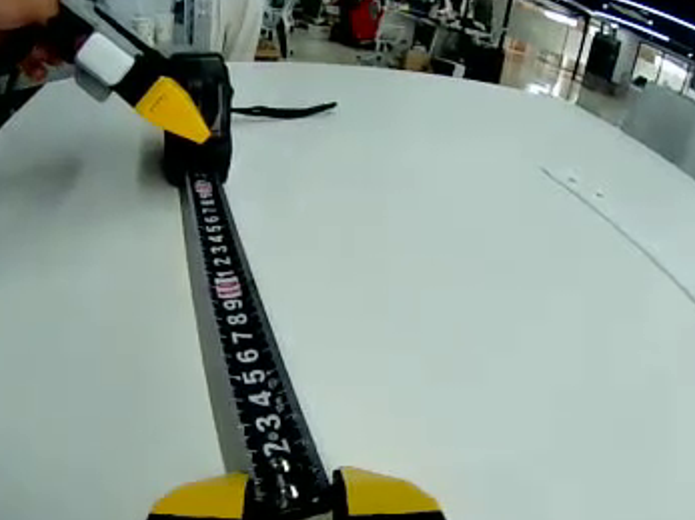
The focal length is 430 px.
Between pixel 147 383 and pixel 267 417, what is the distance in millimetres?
57

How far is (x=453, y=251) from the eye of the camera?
260mm

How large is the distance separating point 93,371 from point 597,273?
0.32 m

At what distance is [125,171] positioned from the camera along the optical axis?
28.4 centimetres

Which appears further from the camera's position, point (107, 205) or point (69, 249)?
point (107, 205)

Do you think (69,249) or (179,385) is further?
(69,249)

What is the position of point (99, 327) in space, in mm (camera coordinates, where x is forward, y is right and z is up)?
(165, -111, -30)

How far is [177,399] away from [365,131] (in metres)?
0.34

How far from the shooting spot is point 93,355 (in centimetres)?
15.2

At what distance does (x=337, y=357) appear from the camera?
0.18 m

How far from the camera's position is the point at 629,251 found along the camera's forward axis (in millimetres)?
316

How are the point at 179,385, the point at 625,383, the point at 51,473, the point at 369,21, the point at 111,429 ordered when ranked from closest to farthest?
the point at 51,473
the point at 111,429
the point at 179,385
the point at 625,383
the point at 369,21

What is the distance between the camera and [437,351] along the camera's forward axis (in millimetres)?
190

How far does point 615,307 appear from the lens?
0.24m

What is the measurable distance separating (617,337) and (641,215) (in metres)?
0.26

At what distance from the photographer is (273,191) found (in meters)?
0.29

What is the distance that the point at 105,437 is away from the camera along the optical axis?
0.12 meters

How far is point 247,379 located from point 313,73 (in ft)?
1.92

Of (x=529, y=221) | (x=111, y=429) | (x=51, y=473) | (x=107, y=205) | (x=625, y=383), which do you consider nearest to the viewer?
(x=51, y=473)

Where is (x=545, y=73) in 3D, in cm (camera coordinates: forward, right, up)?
(460.1, 256.4, 236.0)

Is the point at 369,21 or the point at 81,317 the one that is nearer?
the point at 81,317

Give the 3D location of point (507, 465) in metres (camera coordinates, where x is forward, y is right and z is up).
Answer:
(0.145, 0.065, -0.080)

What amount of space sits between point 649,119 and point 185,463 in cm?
118.1
